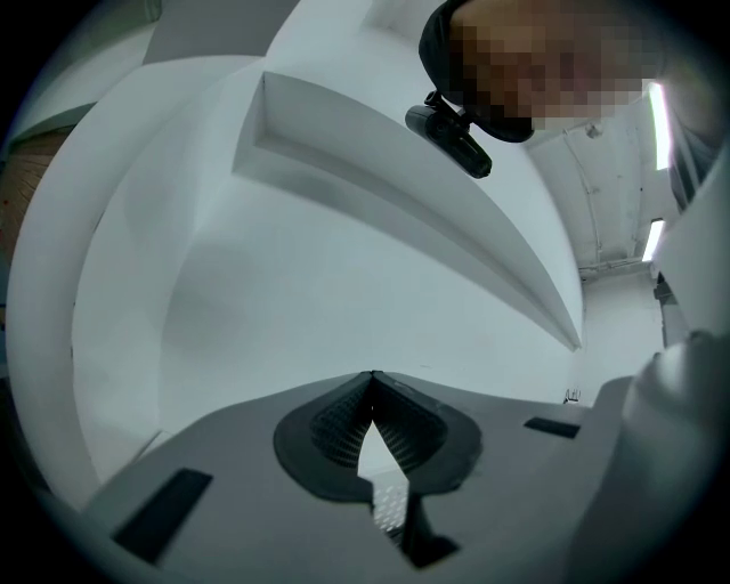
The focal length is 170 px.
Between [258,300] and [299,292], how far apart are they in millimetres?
74

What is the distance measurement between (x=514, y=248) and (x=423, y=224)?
1.149 feet

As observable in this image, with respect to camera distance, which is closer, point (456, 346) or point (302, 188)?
point (302, 188)

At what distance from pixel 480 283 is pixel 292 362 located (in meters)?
0.588

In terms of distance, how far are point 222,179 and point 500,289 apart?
890mm

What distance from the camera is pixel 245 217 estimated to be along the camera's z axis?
26.9cm

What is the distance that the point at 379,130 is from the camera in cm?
26.2

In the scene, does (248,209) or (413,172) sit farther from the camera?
(413,172)

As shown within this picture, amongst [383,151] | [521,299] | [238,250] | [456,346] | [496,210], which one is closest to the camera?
[238,250]

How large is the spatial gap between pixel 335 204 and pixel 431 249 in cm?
26.7

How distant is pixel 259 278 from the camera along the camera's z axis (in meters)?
0.275

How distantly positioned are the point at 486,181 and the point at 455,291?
0.302 m

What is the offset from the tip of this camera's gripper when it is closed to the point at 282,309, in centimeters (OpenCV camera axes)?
(-15.8, -1.5, 17.8)

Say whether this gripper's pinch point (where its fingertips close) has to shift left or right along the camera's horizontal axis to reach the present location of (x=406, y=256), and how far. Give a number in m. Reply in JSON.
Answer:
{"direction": "right", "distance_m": 0.087}

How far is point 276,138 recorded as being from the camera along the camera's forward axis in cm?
29.3

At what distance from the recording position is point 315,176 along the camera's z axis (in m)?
0.327

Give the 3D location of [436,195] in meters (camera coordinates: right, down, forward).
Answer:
(0.178, -0.238, 0.392)

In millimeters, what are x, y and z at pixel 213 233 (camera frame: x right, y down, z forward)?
(-277, -100, 244)

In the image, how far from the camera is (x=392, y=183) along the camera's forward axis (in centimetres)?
39.4

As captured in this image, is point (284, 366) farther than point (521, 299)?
No

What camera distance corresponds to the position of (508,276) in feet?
2.017

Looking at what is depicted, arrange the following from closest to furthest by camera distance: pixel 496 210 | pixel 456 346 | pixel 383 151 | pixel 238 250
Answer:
pixel 238 250, pixel 383 151, pixel 496 210, pixel 456 346

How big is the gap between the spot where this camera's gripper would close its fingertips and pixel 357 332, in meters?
0.234

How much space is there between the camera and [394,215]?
397 mm

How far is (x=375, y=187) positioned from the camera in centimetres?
38.3

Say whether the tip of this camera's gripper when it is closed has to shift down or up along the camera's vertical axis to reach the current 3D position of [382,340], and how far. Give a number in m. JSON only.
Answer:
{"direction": "down", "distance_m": 0.059}

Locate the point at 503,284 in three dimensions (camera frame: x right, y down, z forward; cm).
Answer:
(55.4, -1.5, 59.0)
